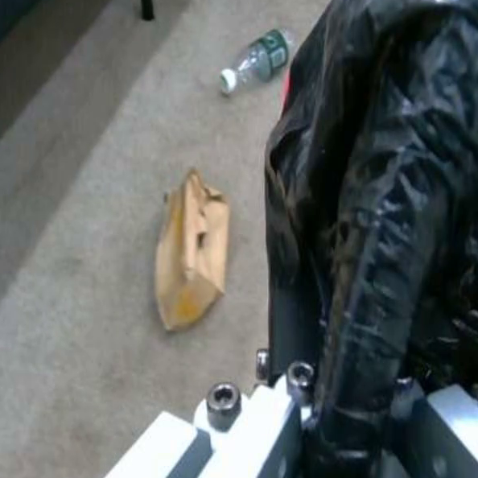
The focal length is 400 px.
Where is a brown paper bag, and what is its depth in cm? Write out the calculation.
Location: (191, 250)
Edges: (156, 248), (227, 254)
Apparent span = √((227 − 156)² + (254 − 248)²) = 71 px
True span ≈ 10.0 cm
Distance from the camera = focal length × true span / apparent span = 400 × 10.0 / 71 = 56.3 cm
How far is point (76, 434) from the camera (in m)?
0.466
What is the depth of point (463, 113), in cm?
7.4
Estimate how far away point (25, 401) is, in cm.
47.3
